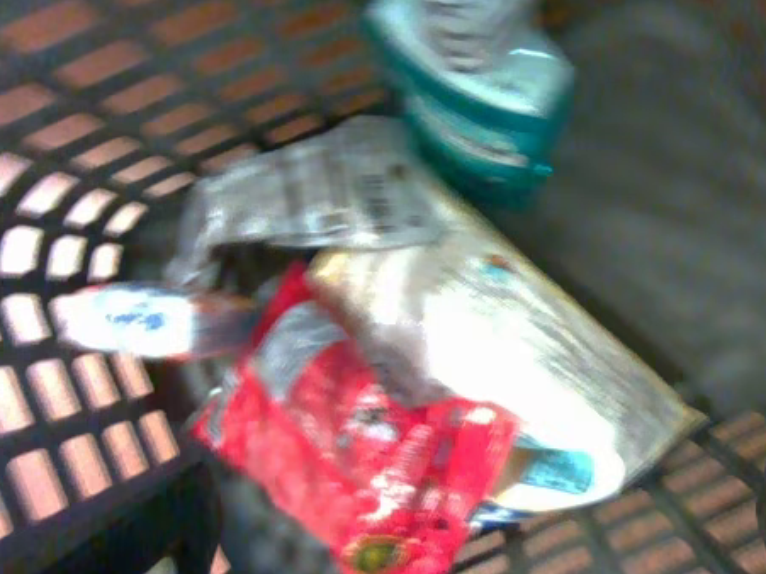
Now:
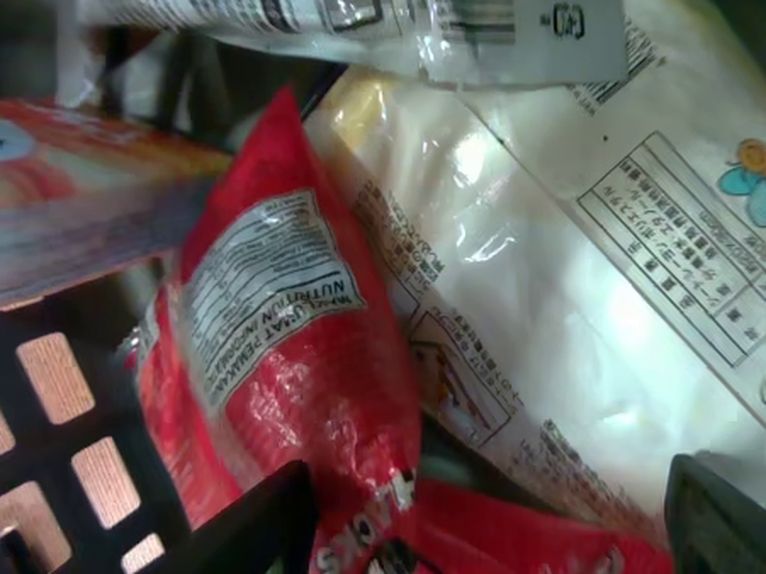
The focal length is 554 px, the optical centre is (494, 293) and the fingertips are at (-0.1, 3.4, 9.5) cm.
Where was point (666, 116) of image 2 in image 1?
[458, 250]
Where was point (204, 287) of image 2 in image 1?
[273, 346]
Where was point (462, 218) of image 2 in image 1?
[386, 299]
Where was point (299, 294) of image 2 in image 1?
[323, 337]
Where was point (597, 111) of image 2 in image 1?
[432, 251]
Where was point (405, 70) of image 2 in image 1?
[355, 246]
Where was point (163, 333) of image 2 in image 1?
[245, 378]
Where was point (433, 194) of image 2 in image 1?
[372, 292]
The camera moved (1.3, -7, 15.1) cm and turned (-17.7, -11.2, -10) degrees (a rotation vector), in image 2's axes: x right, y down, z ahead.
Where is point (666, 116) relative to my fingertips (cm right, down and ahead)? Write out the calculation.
Same point in image 1: (458, 250)
Lens distortion: small
Without the rotation = (458, 250) rotated by (17.7, 11.2, 10) degrees = (593, 71)
Shift in x = 593 - 666 = -73 px
Pixels from centre = 593 - 494 = 99 px
Depth = (focal length × move right - pixels from centre × move ahead) / shift = (554 × 1.3 - 99 × 15.1) / (-73) = (720.2 - 1494.9) / (-73) = -774.7 / (-73) = 10.6 cm
Right of the camera = (x - centre x) × depth / focal length = (666 - 494) × 10.6 / 554 = 3.3 cm
Down from the camera = (y - centre y) × depth / focal length = (116 - 293) × 10.6 / 554 = -3.4 cm
Offset = (right, down, depth) - fingertips = (3.3, -3.4, 10.6) - (-0.1, 3.4, 9.5) = (3.4, -6.8, 1.1) cm
Between the fingers? no
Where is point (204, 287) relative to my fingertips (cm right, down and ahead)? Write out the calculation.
Same point in image 1: (273, 346)
Lens distortion: small
Without the rotation = (273, 346) rotated by (17.7, 11.2, 10) degrees = (396, 146)
Shift in x = 396 - 204 = 192 px
Pixels from centre = 396 - 494 = -98 px
Depth = (focal length × move right - pixels from centre × move ahead) / shift = (554 × 1.3 - (-98) × 15.1) / 192 = (720.2 - (-1479.8)) / 192 = 2200 / 192 = 11.5 cm
Right of the camera = (x - centre x) × depth / focal length = (204 - 494) × 11.5 / 554 = -6.0 cm
Down from the camera = (y - centre y) × depth / focal length = (287 - 293) × 11.5 / 554 = -0.1 cm
Offset = (right, down, depth) - fingertips = (-6.0, -0.1, 11.5) - (-0.1, 3.4, 9.5) = (-5.9, -3.5, 2.0) cm
Between the fingers? no
